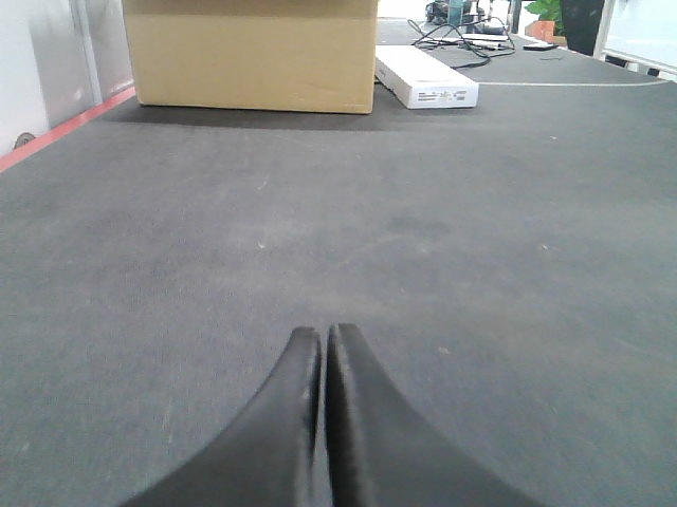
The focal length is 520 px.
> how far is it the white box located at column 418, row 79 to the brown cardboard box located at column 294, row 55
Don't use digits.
Twenty-eight centimetres.
